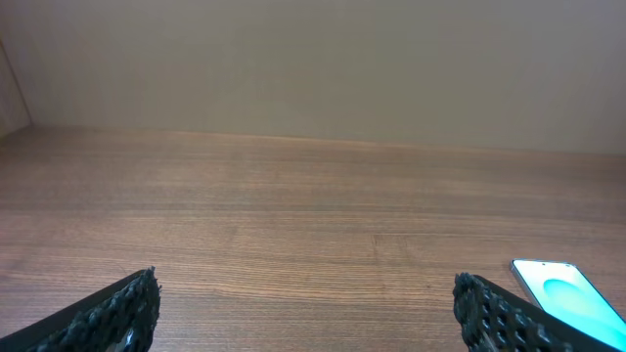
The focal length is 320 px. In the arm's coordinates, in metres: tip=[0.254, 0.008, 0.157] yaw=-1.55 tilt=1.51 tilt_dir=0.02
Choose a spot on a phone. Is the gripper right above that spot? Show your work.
Phone: at (559, 289)
Where the gripper would land: below the picture
Gap right in the picture ≈ 0.257 m
Gap up in the picture ≈ 0.152 m
Picture right, in the arm's axes = (cos(yaw), sin(yaw)) = (cos(-1.55), sin(-1.55)) = (0.021, -1.000)
Picture up, in the arm's axes = (-sin(yaw), cos(yaw)) = (1.000, 0.021)
Move = gap right * picture right + gap up * picture up = 0.257 * (0.021, -1.000) + 0.152 * (1.000, 0.021) = (0.157, -0.254) m
New position = tip + move = (0.254, 0.008) + (0.157, -0.254) = (0.411, -0.246) m
Length of the move = sqrt(0.157^2 + (-0.254)^2) = 0.299 m
Lined up (within 0.02 m)? 0.299 >= 0.02, so no
